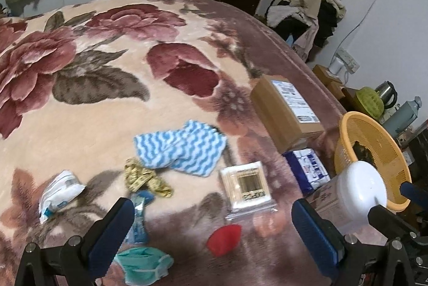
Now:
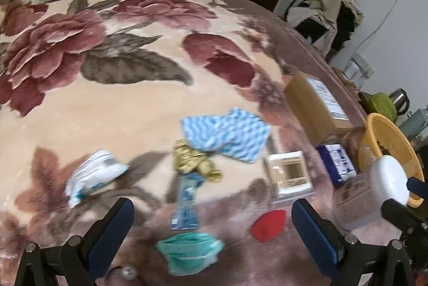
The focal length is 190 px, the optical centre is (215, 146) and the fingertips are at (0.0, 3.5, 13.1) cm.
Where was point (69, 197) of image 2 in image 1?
[40, 214]
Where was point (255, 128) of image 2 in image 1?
[209, 141]
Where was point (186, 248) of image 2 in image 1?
[139, 261]
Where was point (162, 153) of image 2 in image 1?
[116, 172]
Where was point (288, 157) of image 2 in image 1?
[245, 169]
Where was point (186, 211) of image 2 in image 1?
[136, 227]
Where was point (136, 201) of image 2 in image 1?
[95, 217]
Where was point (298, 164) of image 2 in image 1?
[255, 175]
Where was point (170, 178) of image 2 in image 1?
[124, 196]
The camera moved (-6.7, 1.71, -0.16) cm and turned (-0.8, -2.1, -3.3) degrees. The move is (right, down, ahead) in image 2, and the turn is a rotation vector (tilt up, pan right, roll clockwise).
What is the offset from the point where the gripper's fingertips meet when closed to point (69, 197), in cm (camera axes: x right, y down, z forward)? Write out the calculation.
Same point in image 1: (40, 214)
Lens distortion: too large to triangulate
Depth by eye ≈ 19.0 cm
Right of the camera ≈ -19.2 cm
Down from the camera ≈ 6.7 cm
Offset = (right, down, depth) − fingertips = (-19.2, 6.7, 19.0) − (0.0, 3.5, 13.1) = (-19.2, 3.2, 5.9) cm
Between the fingers? no
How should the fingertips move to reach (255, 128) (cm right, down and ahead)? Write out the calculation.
Same point in image 1: (209, 141)
Lens distortion: small
With the camera's turn undone = (209, 141) rotated by (0.8, 2.1, 3.3) degrees = (216, 138)
Disparity in x = 216 − 255 = -39 px
Pixels from centre = 216 − 215 = 1 px
Depth = (focal length × move right − pixels from centre × move ahead) / disparity = (190 × (-6.7) − 1 × (-0.16)) / (-39) = (-1273 − (-0.16)) / (-39) = -1272.84 / (-39) = 32.6 cm
Right of the camera ≈ 7.1 cm
Down from the camera ≈ -3.1 cm
Offset = (right, down, depth) − fingertips = (7.1, -3.1, 32.6) − (0.0, 3.5, 13.1) = (7.1, -6.6, 19.5) cm
Between the fingers? no
